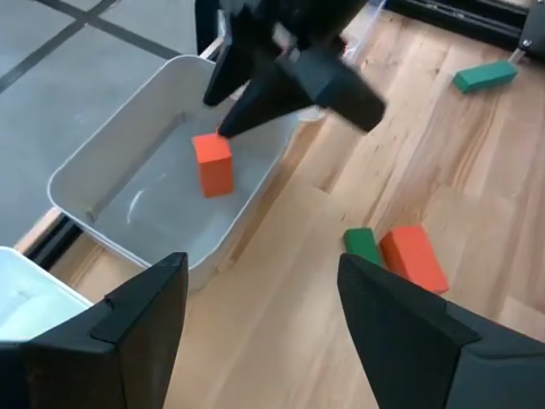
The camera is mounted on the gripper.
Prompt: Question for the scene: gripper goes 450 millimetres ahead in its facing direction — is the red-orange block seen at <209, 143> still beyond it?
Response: No

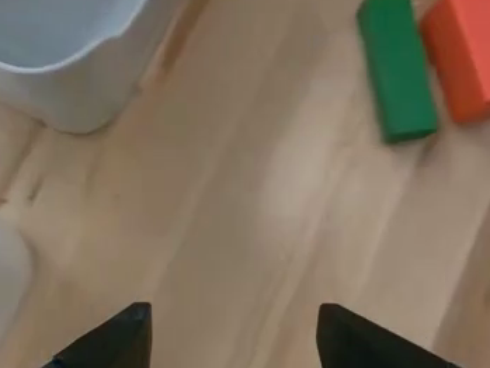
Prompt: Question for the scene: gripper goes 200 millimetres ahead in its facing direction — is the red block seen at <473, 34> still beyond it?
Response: No

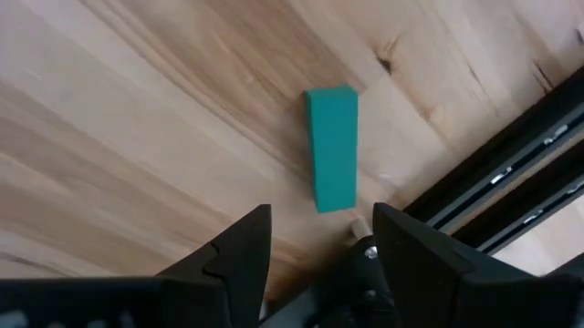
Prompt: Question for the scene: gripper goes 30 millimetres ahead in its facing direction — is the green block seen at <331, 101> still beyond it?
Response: Yes

